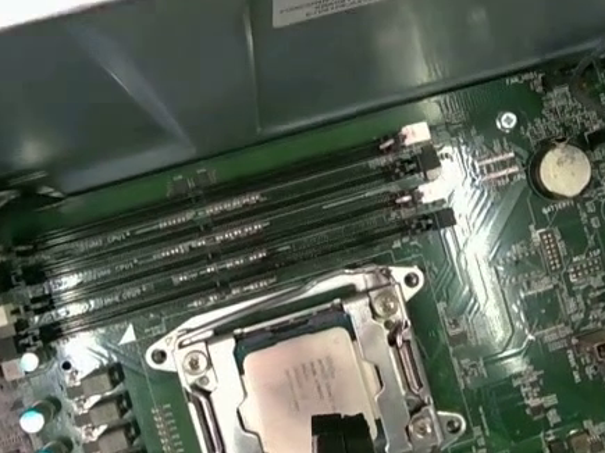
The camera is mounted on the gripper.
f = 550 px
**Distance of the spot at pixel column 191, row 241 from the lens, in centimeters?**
19.6

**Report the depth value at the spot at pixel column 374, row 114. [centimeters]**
20.1

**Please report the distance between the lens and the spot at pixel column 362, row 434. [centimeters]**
13.9

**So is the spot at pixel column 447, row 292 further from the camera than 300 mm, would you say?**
no

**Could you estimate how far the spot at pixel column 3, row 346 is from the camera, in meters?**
0.175

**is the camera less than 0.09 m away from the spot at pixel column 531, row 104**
no

